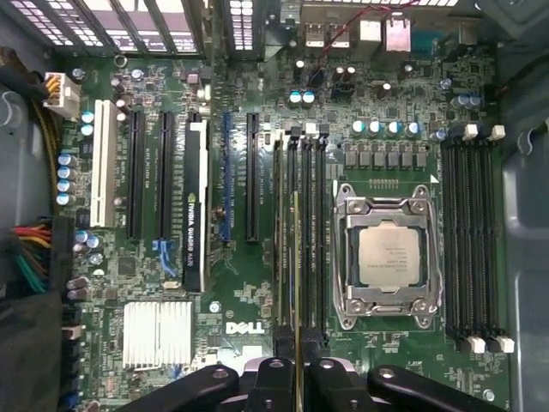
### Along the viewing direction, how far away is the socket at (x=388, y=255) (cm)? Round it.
~24 centimeters

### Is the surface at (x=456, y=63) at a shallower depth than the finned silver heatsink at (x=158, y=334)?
no

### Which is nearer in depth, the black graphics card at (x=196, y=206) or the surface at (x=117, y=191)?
the black graphics card at (x=196, y=206)

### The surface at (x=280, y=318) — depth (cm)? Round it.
~23 centimeters

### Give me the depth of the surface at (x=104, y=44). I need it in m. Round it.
~0.23 meters

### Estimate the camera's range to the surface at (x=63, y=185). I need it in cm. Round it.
~23 centimeters

